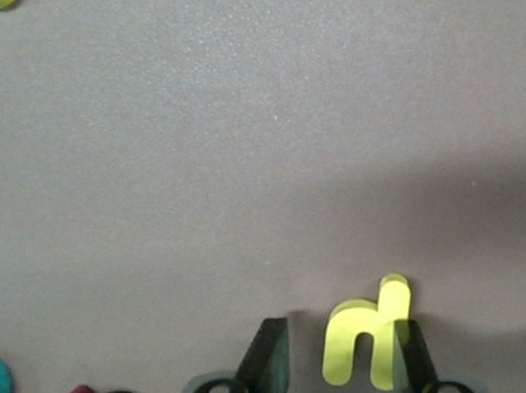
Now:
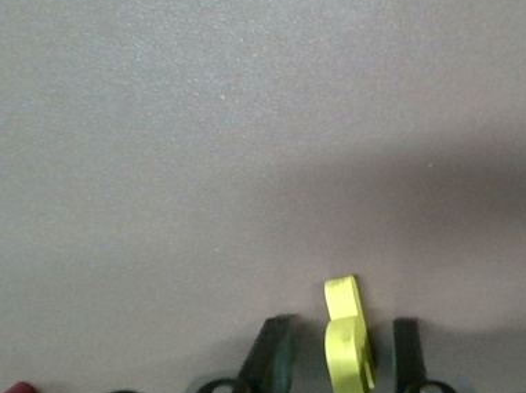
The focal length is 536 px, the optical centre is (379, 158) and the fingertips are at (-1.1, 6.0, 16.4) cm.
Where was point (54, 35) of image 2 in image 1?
[120, 59]
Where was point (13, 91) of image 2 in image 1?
[80, 111]
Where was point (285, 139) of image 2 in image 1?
[333, 158]
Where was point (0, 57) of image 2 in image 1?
[70, 79]
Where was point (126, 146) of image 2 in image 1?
[184, 164]
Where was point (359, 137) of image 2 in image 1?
[405, 156]
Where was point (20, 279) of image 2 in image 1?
[83, 287]
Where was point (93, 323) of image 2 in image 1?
[150, 330]
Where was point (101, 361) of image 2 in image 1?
[157, 367]
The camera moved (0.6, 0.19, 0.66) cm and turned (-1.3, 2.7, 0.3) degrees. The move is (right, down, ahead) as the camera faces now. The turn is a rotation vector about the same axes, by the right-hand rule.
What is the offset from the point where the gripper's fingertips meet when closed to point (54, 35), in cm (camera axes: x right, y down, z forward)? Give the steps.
Same point in image 1: (120, 59)
Lens distortion: small
With the camera's turn undone = (120, 59) rotated by (1.3, -2.7, -0.3) degrees = (86, 45)
Parallax in x = 86 - 54 = 32 px
Pixels from centre = 86 - 379 = -293 px
Depth = (focal length * move right - pixels from centre * move ahead) / parallax = (536 * 0.6 - (-293) * 0.66) / 32 = (321.6 - (-193.38)) / 32 = 514.98 / 32 = 16.1 cm
Right of the camera = (x - centre x) * depth / focal length = (54 - 379) * 16.1 / 536 = -9.8 cm
Down from the camera = (y - centre y) * depth / focal length = (35 - 158) * 16.1 / 536 = -3.7 cm
From the fingertips = (right, down, depth) - fingertips = (-9.8, -3.7, 16.1) - (-1.1, 6.0, 16.4) = (-8.7, -9.7, -0.3) cm
Between the fingers? no
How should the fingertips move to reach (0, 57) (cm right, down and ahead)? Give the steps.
Same point in image 1: (70, 79)
Lens distortion: small
With the camera's turn undone = (70, 79) rotated by (1.3, -2.7, -0.3) degrees = (34, 66)
Parallax in x = 34 - 0 = 34 px
Pixels from centre = 34 - 379 = -345 px
Depth = (focal length * move right - pixels from centre * move ahead) / parallax = (536 * 0.6 - (-345) * 0.66) / 34 = (321.6 - (-227.7)) / 34 = 549.3 / 34 = 16.2 cm
Right of the camera ~ -11.6 cm
Down from the camera ~ -3.1 cm
From the fingertips = (right, down, depth) - fingertips = (-11.6, -3.1, 16.2) - (-1.1, 6.0, 16.4) = (-10.5, -9.1, -0.2) cm
Between the fingers? no
